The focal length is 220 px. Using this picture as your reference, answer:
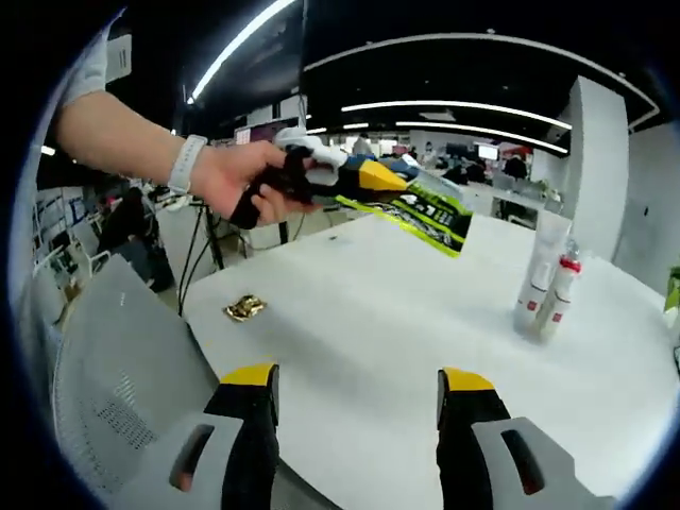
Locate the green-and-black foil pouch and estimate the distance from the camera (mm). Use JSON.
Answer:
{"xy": [420, 207], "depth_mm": 192}

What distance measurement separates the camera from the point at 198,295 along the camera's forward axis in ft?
1.15

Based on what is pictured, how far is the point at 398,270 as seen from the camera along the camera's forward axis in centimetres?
45.4

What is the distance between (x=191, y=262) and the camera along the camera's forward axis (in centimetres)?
144.9

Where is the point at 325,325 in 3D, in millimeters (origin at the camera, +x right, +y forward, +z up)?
(-41, 308, -83)

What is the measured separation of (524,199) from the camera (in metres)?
2.11

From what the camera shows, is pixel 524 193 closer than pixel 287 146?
No

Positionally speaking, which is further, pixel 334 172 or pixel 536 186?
pixel 536 186

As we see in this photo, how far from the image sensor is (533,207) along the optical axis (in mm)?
1729

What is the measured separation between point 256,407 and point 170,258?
183.0cm

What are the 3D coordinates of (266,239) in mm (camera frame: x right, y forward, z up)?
(-839, 1999, 255)

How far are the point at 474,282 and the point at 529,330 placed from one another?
172mm

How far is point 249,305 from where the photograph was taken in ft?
1.11

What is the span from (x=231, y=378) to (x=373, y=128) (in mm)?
6128

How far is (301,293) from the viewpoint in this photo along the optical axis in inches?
14.77

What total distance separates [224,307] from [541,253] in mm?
506

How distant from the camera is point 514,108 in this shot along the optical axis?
9.420 ft

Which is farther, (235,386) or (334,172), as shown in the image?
(334,172)
